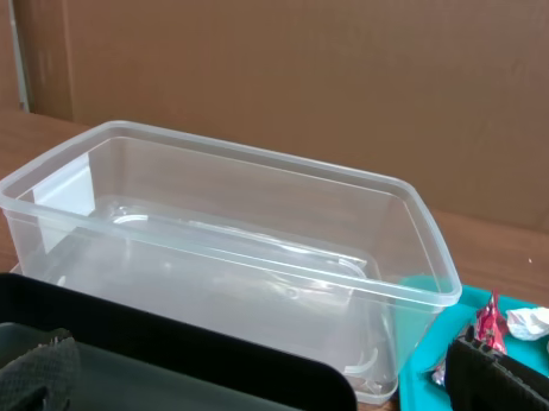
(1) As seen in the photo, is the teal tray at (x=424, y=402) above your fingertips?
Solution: No.
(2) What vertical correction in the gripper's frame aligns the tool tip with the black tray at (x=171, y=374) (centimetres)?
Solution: Move the gripper 14.4 cm down.
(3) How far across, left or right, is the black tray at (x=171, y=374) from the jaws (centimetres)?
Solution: Something like 6.3 cm left.
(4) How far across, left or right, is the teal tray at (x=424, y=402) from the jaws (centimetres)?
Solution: Something like 12.0 cm right.
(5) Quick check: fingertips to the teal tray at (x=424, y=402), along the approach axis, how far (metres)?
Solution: 0.124 m in the pointing direction.
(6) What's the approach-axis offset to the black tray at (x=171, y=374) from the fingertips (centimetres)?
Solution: 12.0 cm more.
